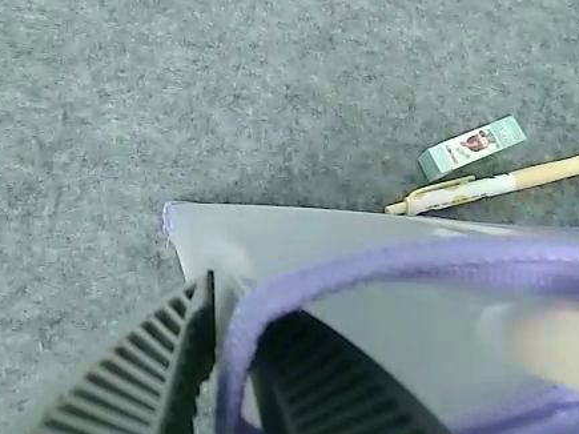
### Estimate depth: the surface at <272, 33>. Measure in mm. Roughly is fine.
341 millimeters.

### The small green eraser seen at <470, 148> — depth? Measure in mm. Roughly is fine.
331 millimeters.

### Estimate, in the real 3D scene, the distance from the small green eraser seen at <470, 148> to the surface at <376, 84>. Measure in mm. Roughly is fine.
64 millimeters.

### distance camera the cream pen seen at <501, 183>
Measure in mm. Roughly is fine.
333 millimeters.

### Compare the surface at <376, 84> with the surface at <64, 392>: which one is closer to the camera?
The surface at <64, 392>.

### How far is the surface at <305, 44> from where the picture was taken? Measure in mm. Roughly is fine.
344 millimeters.

### Give the depth of the surface at <296, 17> relative to the camera. Measure in mm. Roughly is fine.
347 millimeters.

### What's the distance between the cream pen seen at <501, 183> and the surface at <159, 9>? Measure in mm. Roughly is fine.
212 millimeters.

